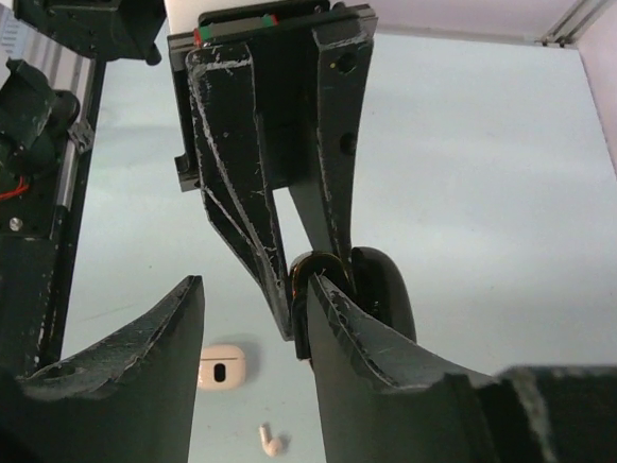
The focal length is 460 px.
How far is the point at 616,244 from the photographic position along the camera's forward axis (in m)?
0.639

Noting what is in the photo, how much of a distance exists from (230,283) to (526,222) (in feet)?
1.283

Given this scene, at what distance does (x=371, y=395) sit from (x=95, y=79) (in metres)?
0.630

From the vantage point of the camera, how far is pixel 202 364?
45.8 cm

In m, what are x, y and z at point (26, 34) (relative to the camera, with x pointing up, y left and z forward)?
(0.269, 0.384, 0.579)

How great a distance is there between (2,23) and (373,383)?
2.408 feet

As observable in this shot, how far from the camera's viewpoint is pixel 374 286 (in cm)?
16.5

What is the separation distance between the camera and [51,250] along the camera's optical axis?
0.484 meters

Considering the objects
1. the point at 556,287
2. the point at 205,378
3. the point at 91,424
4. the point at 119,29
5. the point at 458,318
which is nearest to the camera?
the point at 91,424

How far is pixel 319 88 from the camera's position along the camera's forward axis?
0.166 meters

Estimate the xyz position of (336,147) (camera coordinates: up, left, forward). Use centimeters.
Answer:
(3.3, -1.0, 18.1)

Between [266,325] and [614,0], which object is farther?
[614,0]

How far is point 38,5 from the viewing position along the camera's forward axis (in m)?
0.233

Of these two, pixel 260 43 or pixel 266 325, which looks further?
pixel 266 325

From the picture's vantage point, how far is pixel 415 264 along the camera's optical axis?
57.1 cm

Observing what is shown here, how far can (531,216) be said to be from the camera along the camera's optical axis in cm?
63.0

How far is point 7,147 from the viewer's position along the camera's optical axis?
41.3cm

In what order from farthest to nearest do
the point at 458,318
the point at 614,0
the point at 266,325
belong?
the point at 614,0 → the point at 458,318 → the point at 266,325

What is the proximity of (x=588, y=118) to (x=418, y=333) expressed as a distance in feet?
1.422

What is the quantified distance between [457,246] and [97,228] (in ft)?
1.434

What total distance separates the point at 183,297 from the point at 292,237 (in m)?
0.435

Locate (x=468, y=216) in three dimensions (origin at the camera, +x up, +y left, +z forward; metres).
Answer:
(0.020, -0.203, 0.611)

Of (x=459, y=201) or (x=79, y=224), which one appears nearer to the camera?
(x=79, y=224)
